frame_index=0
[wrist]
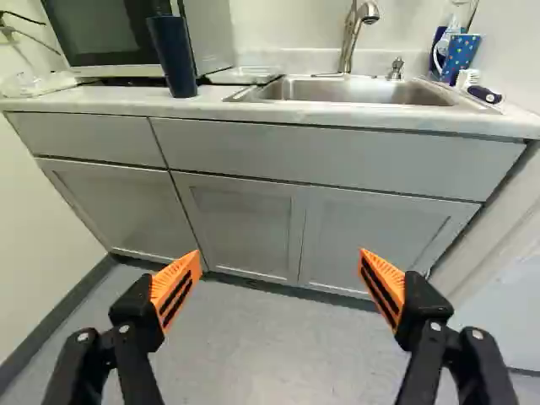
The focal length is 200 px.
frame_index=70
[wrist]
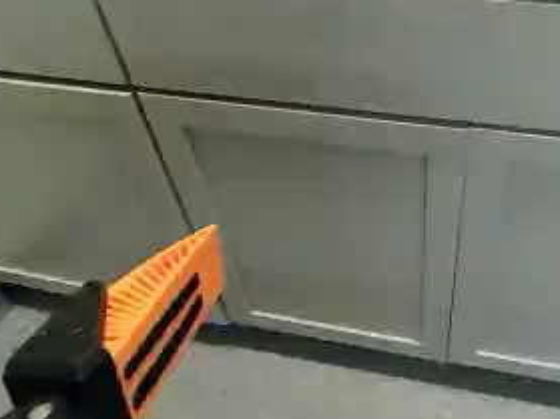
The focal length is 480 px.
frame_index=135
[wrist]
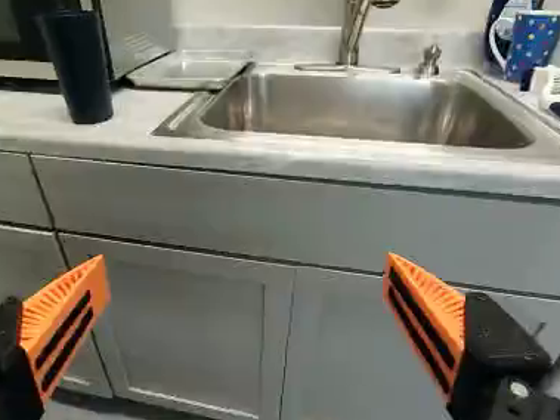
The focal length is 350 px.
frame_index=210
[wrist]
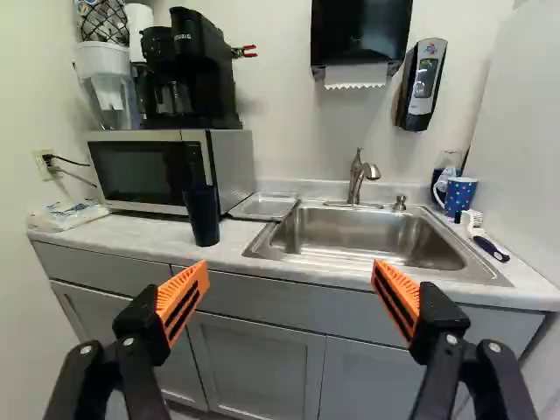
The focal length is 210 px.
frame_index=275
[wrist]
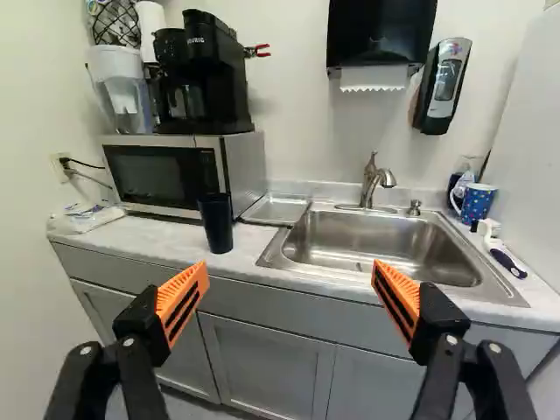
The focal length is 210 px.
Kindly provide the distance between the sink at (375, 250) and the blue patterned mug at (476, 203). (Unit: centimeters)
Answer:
39.0
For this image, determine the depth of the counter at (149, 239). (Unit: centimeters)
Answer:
70.3
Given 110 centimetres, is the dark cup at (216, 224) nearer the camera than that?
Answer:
Yes.
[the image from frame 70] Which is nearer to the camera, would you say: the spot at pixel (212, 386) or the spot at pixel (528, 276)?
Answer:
spot at pixel (528, 276)
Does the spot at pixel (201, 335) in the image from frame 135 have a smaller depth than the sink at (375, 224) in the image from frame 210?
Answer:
Yes.
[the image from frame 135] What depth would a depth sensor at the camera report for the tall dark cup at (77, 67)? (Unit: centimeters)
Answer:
50.2
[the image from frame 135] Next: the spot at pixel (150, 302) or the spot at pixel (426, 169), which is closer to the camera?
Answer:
spot at pixel (426, 169)
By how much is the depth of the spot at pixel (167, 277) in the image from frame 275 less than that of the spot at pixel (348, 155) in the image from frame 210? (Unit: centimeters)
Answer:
33.5
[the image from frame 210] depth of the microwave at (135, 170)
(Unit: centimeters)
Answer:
74.0
